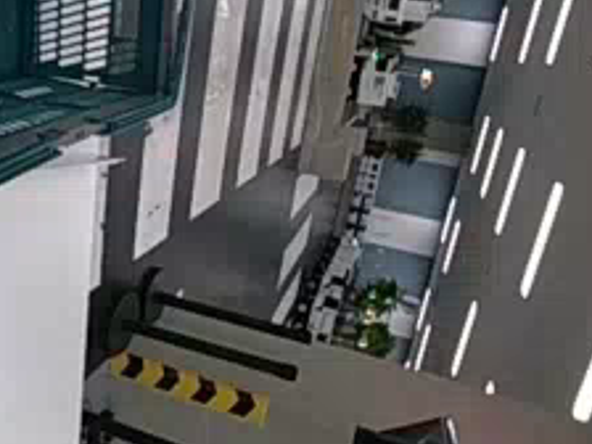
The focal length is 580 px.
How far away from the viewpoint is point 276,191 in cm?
585.9

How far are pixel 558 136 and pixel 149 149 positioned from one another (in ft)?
18.154

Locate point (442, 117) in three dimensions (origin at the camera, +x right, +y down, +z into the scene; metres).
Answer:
(3.555, -2.609, 15.077)

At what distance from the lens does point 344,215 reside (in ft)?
47.905

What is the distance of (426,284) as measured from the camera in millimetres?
15786

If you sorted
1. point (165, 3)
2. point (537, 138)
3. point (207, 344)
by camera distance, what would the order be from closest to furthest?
point (165, 3)
point (207, 344)
point (537, 138)

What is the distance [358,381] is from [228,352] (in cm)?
78.9

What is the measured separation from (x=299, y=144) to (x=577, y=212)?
271.5 cm

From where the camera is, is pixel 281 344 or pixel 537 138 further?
pixel 537 138

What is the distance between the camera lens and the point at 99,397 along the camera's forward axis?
268.5 cm

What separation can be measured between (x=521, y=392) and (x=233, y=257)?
308.5cm

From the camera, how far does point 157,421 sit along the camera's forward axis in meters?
2.781

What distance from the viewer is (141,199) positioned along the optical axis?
2680 mm

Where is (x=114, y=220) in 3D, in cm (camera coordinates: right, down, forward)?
(-79.7, -0.6, 243.9)

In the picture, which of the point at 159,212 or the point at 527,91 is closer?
the point at 159,212

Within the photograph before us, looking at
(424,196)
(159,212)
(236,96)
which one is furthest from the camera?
(424,196)

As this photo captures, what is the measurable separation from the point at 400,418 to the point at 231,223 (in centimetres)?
209.8

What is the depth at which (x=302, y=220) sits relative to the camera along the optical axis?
321.74 inches

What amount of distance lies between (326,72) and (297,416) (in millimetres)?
4906

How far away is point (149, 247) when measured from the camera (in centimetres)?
289.2

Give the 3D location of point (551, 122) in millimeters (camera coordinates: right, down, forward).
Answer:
(2949, -1175, 7344)

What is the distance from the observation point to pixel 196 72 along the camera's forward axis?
9.775 feet
